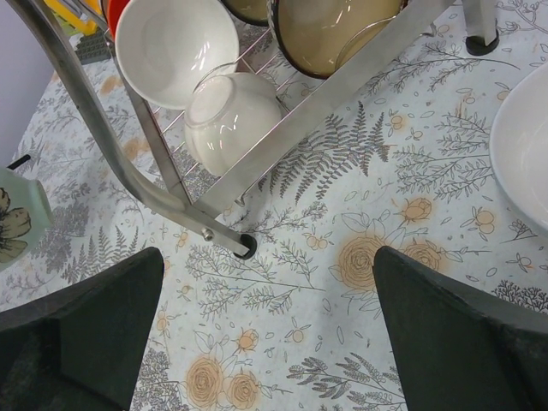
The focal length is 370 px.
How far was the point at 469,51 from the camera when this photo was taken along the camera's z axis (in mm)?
302

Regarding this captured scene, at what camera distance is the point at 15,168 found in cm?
64.7

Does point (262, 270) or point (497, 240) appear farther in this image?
point (262, 270)

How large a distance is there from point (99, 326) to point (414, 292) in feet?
0.286

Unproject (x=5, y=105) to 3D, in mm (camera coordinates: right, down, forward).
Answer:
(-548, -203, 742)

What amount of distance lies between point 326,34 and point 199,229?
0.189m

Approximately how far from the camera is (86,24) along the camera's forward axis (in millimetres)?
695

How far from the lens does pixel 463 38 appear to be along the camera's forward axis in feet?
1.018

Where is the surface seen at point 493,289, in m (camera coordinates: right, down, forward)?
(0.139, 0.054, 0.235)

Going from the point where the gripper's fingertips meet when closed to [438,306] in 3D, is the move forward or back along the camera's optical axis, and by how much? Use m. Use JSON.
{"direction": "back", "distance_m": 0.057}

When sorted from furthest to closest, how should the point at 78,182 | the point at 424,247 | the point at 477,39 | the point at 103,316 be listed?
the point at 78,182 > the point at 477,39 > the point at 424,247 > the point at 103,316

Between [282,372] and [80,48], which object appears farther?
[80,48]

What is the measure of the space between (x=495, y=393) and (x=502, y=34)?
316mm

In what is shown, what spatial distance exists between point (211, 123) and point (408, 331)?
230mm

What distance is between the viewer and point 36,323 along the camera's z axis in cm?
7.3

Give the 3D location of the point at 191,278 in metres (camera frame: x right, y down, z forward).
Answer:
(-0.082, 0.073, 0.366)

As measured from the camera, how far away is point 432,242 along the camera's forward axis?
0.865ft

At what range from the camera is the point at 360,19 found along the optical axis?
0.302 m

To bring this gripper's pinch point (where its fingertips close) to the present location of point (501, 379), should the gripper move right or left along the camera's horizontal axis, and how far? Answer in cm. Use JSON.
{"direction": "right", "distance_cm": 4.4}

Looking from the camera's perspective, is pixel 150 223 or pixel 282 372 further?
pixel 150 223

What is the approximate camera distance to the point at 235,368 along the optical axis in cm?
30.5

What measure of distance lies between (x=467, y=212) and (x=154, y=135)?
0.291 metres

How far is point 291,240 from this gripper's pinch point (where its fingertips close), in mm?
176

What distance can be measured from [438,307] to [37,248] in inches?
23.49

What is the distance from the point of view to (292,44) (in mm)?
278

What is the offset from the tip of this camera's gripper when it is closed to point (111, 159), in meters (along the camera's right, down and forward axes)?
(-0.089, -0.046, 0.059)

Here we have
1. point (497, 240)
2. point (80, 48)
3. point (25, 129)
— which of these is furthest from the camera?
point (25, 129)
